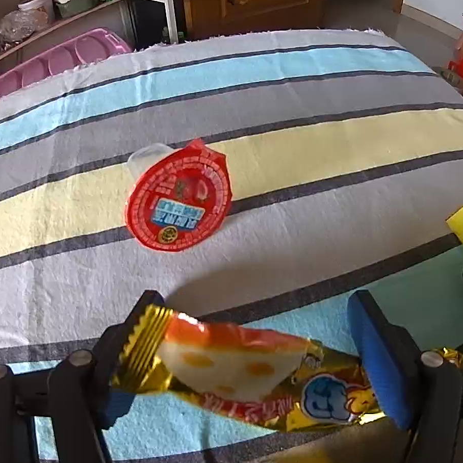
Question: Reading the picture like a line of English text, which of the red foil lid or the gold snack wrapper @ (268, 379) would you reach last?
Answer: the gold snack wrapper

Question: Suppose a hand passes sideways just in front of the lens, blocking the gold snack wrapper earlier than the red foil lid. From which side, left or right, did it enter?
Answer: right

